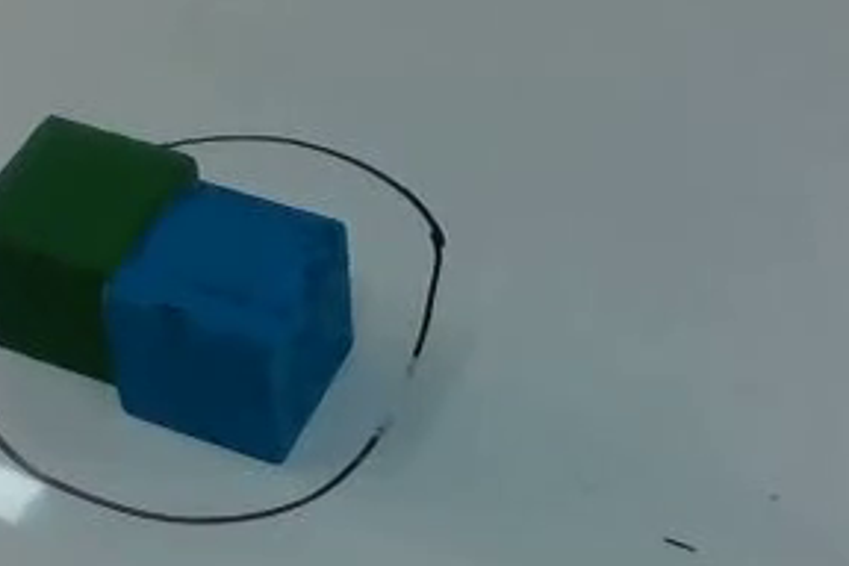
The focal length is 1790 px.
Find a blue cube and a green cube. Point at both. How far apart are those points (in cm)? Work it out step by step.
Blue cube: at (228, 305), depth ≈ 46.0 cm
Green cube: at (69, 207), depth ≈ 48.9 cm
Offset in the image plane ≈ 5.3 cm
Depth offset = 48.9 - 46.0 = 2.9 cm
Distance = √(offset in the image plane² + depth offset²) = √(5.3² + 2.9²) = 6.0 cm
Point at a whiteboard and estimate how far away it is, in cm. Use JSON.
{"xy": [732, 555], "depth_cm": 46.6}
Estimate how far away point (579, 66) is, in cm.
60.1
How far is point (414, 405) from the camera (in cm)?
50.4
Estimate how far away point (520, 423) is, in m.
0.499
